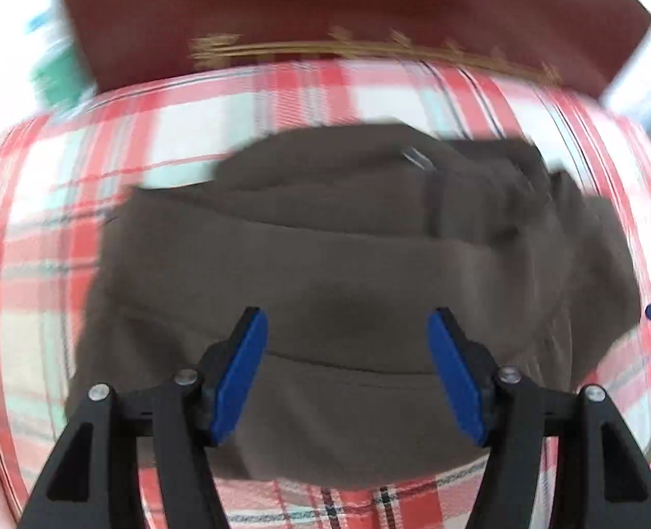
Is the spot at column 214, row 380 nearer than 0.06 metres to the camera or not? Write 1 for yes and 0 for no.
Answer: 0
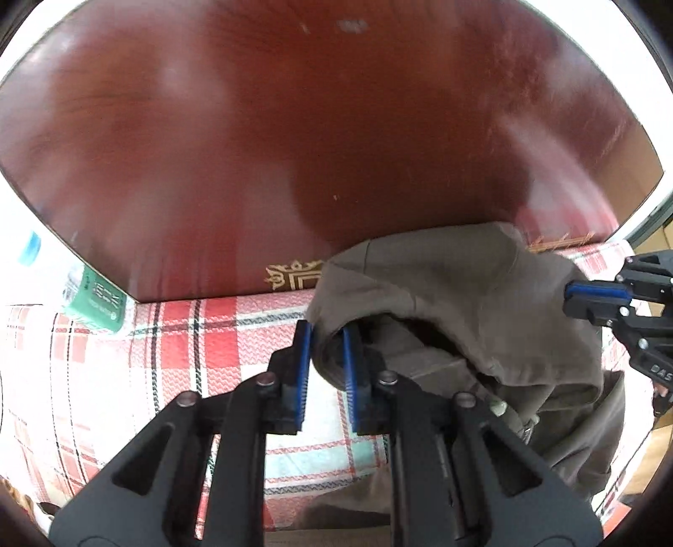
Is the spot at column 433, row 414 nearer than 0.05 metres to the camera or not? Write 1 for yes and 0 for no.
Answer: 0
